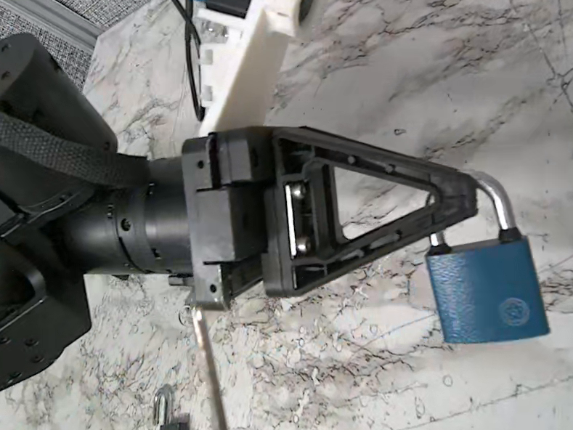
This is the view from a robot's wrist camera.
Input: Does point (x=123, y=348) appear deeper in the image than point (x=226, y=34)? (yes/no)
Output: Yes
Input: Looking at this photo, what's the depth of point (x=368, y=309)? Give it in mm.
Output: 326
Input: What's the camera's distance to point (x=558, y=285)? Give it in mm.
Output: 257
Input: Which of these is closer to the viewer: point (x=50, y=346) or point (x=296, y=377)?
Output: point (x=50, y=346)
